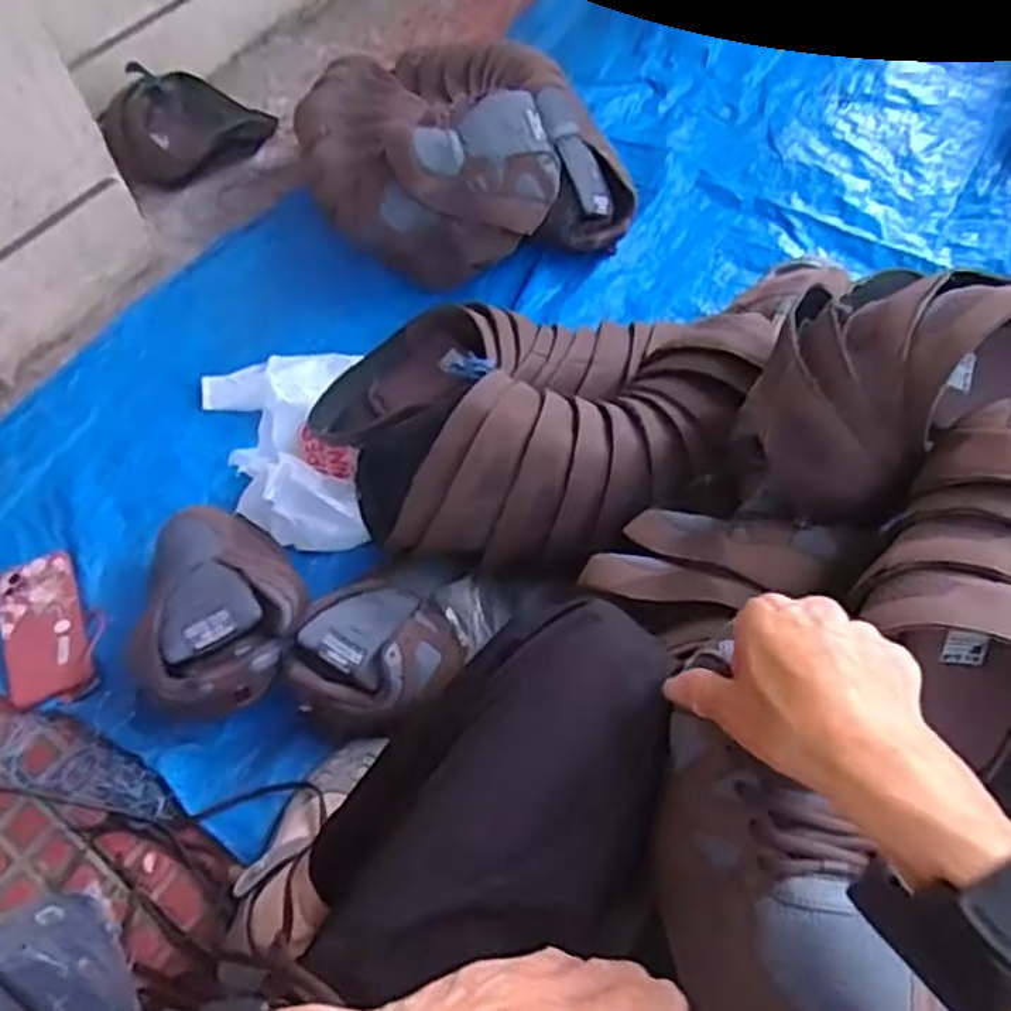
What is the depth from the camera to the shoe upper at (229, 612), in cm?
78.9
